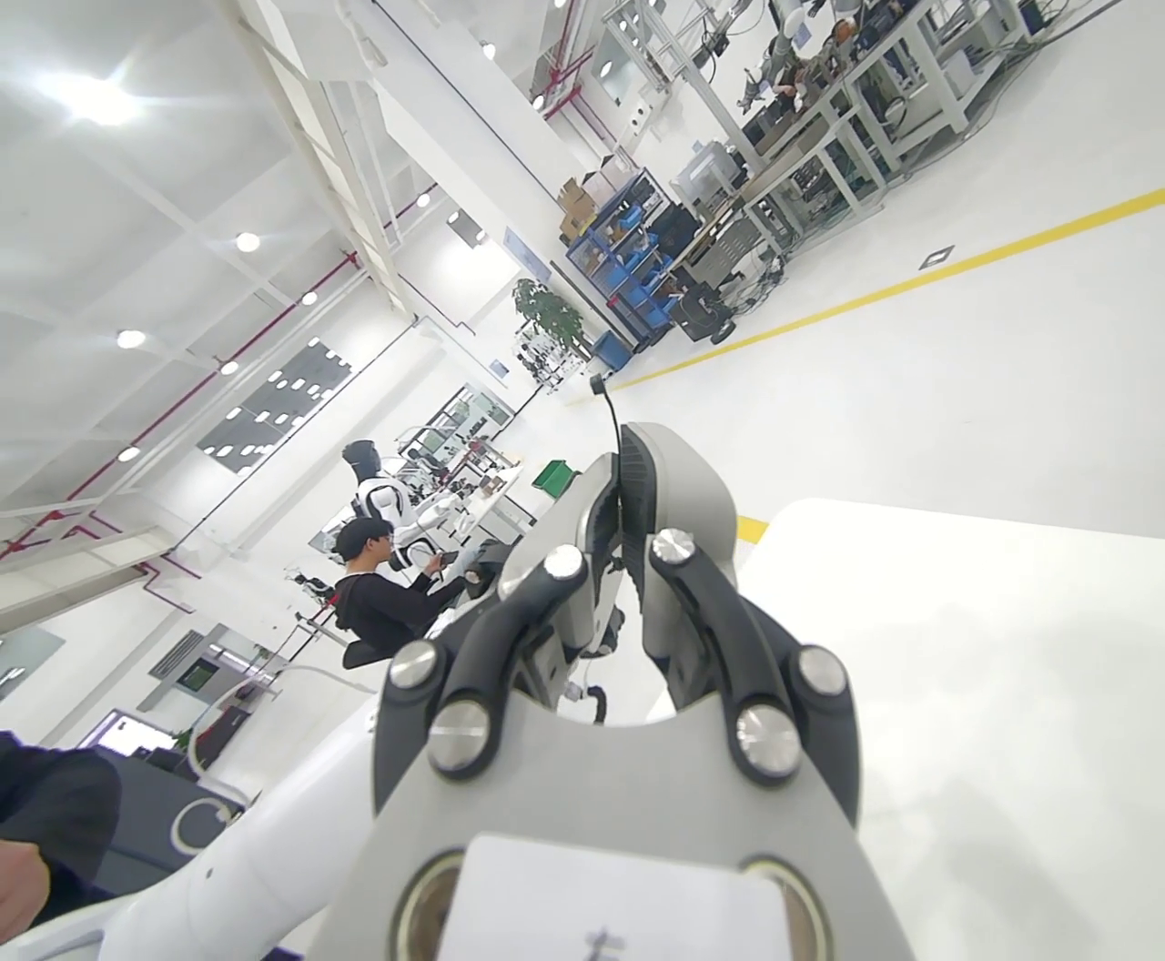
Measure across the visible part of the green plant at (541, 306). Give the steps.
True size ~ 108.4 cm
Endpoints: (514, 287), (582, 335)
Size in the image = sqrt((582 - 514)**2 + (335 - 287)**2) = 83 px
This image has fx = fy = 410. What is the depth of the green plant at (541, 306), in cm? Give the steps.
Distance from the camera = focal length * true size / size in the image = 410 * 108.4 / 83 = 535.5 cm
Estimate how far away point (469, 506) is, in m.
2.685
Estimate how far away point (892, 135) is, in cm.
296.4
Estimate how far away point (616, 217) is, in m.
4.767
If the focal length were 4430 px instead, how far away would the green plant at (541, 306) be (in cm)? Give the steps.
Distance from the camera = focal length * true size / size in the image = 4430 * 108.4 / 83 = 5785.7 cm
